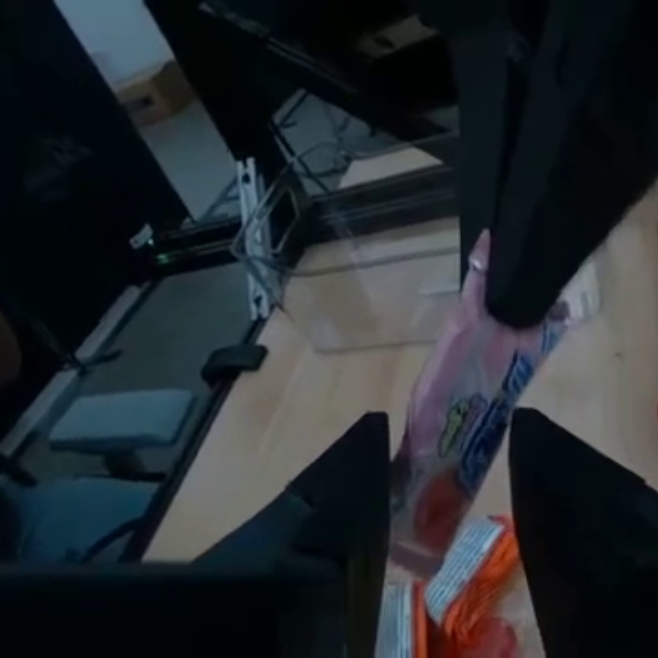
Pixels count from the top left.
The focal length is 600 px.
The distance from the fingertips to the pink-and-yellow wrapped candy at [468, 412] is 0.8 cm.
